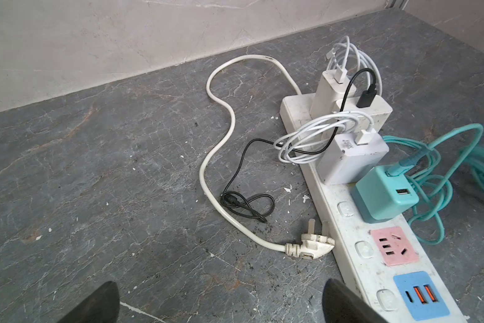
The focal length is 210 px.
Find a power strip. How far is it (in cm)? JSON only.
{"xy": [404, 290], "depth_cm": 19.4}
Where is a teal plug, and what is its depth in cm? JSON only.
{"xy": [383, 194], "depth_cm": 19.9}
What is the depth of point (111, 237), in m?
0.261
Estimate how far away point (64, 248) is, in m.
0.256
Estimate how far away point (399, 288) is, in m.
0.195
